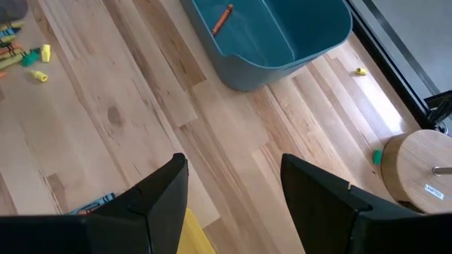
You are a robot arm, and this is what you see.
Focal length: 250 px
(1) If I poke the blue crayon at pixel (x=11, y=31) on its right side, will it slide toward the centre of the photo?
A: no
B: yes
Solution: A
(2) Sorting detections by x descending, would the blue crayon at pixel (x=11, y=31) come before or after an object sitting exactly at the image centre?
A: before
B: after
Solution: B
